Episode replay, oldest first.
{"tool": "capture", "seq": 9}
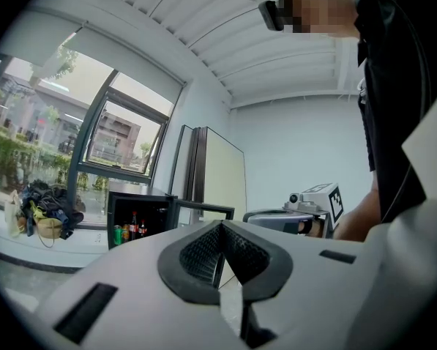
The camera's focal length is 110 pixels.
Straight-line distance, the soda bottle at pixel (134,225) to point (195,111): 1.49 m.
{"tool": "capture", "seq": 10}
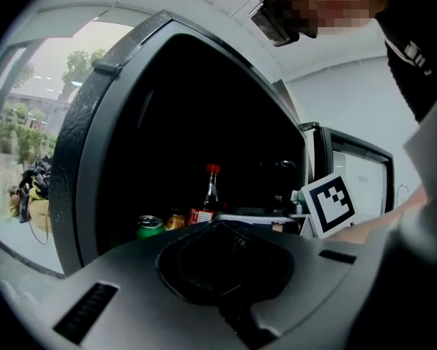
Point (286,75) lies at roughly 1.29 m from the camera.
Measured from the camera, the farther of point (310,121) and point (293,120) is point (310,121).
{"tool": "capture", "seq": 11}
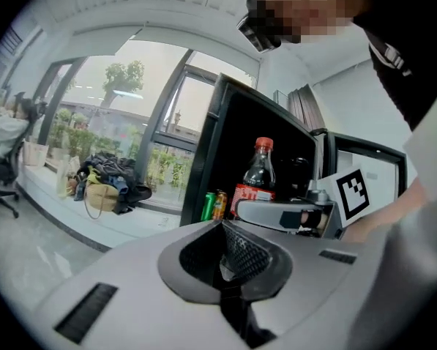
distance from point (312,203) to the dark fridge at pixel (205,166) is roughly 0.17 m
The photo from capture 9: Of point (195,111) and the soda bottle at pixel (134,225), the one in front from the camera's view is the soda bottle at pixel (134,225).
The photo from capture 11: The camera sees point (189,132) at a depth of 1.02 m.
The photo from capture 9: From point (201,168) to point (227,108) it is 1.60 m.
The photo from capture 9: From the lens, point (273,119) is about 1.57 m away.
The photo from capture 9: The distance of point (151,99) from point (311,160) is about 2.30 m.
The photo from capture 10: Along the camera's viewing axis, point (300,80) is 1.18 m out.
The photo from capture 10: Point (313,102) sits 1.08 m from the camera.
